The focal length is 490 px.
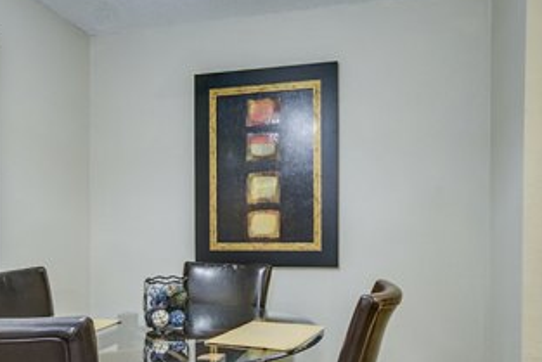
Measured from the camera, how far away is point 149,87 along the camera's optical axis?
332cm

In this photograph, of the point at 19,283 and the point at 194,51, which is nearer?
the point at 19,283

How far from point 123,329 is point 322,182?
4.70 feet

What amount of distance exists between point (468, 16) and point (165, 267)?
7.75 feet

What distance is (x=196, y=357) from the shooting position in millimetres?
1521

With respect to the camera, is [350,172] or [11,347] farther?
[350,172]

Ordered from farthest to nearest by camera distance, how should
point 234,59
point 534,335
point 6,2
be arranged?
point 234,59, point 6,2, point 534,335

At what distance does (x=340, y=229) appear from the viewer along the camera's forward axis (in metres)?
2.90

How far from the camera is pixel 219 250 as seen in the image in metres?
3.04

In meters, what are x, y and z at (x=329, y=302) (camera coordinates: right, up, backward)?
(0.35, -0.73, -2.88)

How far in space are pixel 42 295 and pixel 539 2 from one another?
8.15 ft

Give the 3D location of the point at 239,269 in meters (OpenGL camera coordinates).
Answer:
(-0.16, -0.46, -2.48)

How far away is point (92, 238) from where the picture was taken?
3313mm

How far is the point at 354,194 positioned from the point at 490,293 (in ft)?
3.02

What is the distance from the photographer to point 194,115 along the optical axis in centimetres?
320

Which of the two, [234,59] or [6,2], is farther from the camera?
[234,59]

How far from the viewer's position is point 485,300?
2.68 metres

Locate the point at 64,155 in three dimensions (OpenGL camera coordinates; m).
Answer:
(-1.33, 0.16, -3.11)

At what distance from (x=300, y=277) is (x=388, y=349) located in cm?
65

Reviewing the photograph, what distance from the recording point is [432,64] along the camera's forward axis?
2.86 meters

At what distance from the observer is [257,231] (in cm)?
298

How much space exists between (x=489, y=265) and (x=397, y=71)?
1216mm

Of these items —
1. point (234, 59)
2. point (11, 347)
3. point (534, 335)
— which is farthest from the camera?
point (234, 59)
